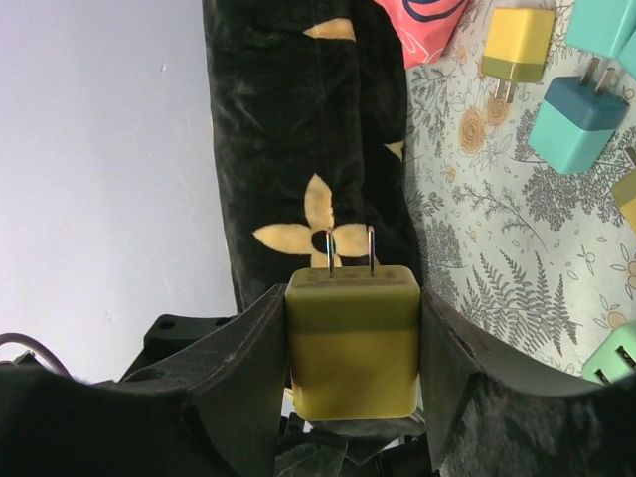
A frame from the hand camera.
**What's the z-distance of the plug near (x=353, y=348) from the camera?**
12.7 cm.

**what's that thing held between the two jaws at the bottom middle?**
it's a yellow plug with two metal prongs.

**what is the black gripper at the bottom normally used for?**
it's used for grabbing and holding things.

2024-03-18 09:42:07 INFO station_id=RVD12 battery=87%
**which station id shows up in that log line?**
the station id is RVD12.

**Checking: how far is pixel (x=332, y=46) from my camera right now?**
46.1 cm.

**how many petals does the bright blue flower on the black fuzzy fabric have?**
that flower is pale yellow, not blue, and it has four petals.

